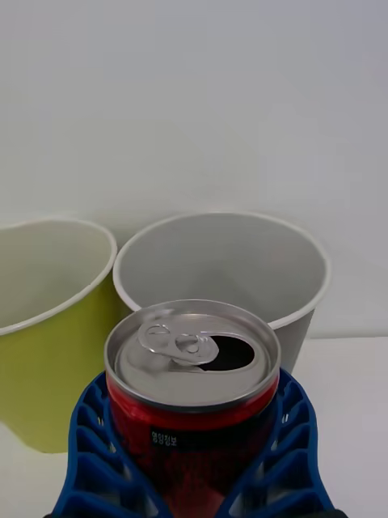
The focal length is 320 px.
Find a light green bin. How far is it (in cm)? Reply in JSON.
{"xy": [48, 349], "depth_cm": 27.7}
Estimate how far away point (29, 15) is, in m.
0.297
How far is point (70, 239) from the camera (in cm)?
40.4
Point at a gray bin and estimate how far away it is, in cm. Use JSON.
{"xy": [234, 259], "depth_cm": 41.6}
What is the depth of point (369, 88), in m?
0.329
